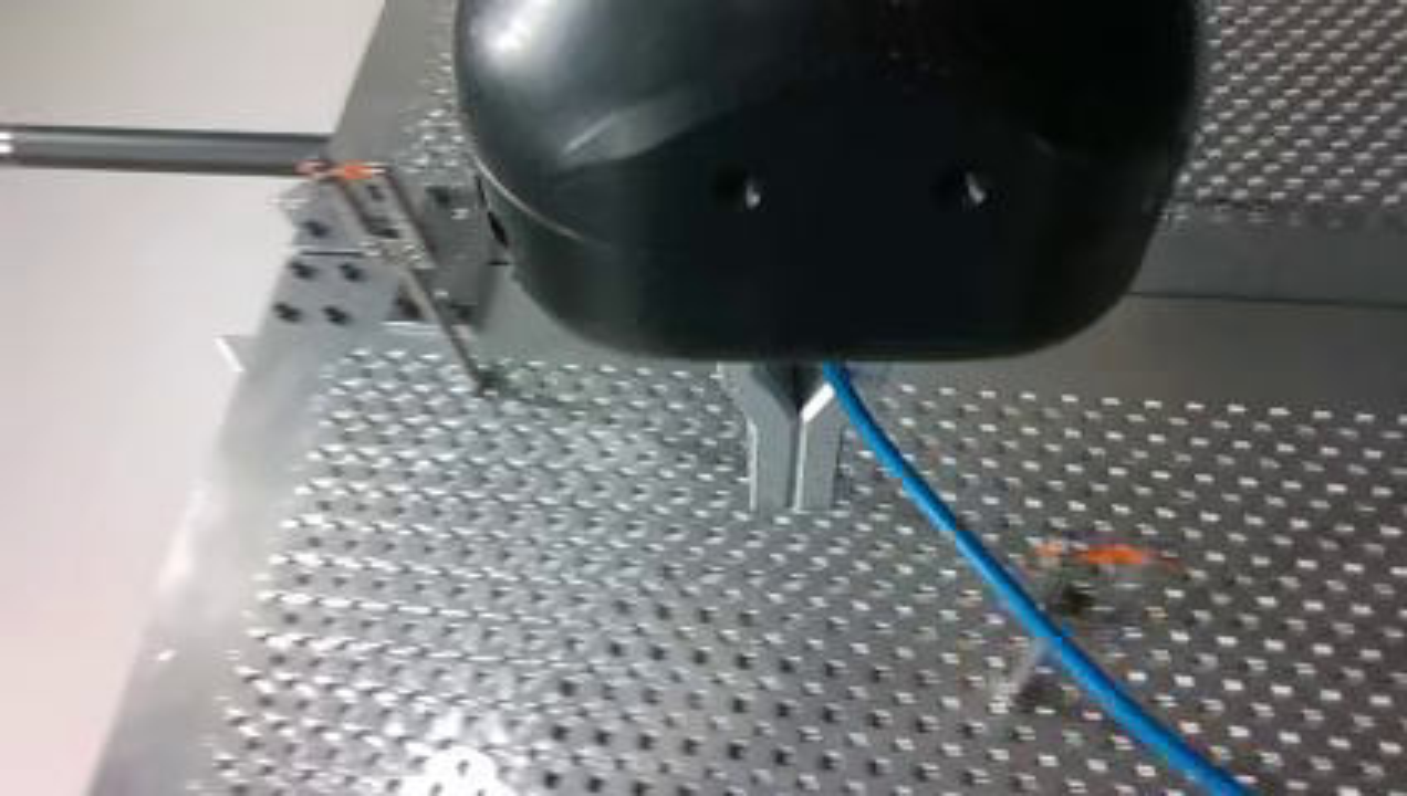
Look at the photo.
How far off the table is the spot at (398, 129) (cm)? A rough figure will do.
Its height is 2 cm.
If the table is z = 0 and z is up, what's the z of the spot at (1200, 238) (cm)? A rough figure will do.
Its height is 0 cm.
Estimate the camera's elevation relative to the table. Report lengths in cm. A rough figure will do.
It's 45 cm up.
